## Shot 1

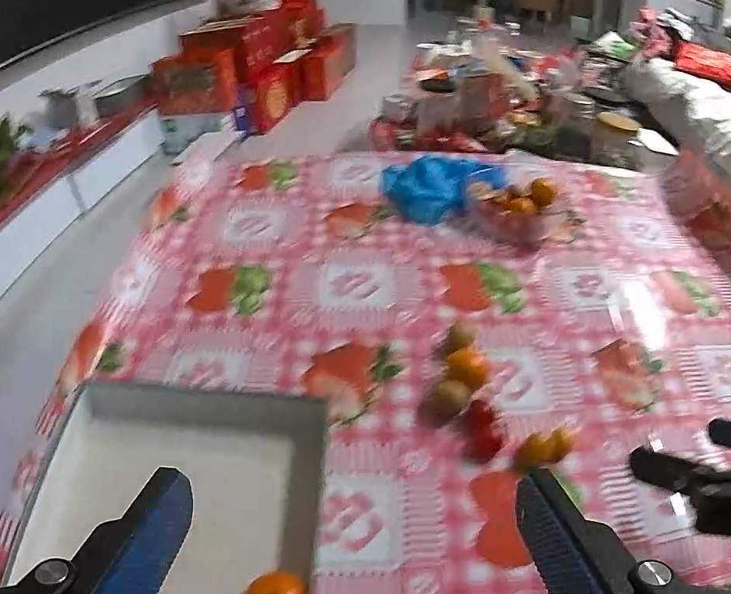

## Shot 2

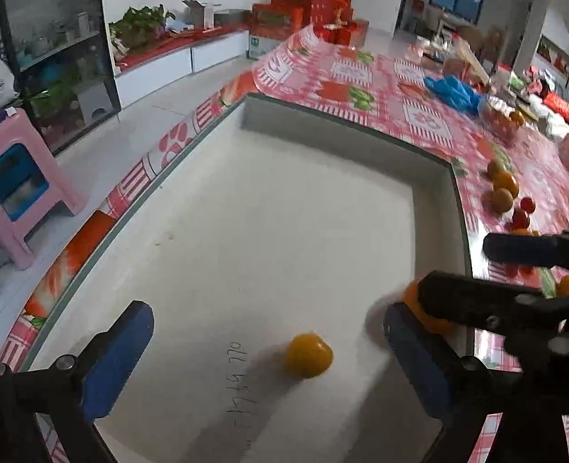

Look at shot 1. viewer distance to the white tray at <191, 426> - 35.5 centimetres
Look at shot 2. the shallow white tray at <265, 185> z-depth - 22.0 centimetres
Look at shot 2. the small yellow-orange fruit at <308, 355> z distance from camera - 12.4 centimetres
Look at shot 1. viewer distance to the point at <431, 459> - 33.7 centimetres
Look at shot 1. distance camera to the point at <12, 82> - 140.3 centimetres
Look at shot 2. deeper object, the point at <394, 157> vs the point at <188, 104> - The point at <188, 104>
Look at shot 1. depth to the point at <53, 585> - 5.7 centimetres
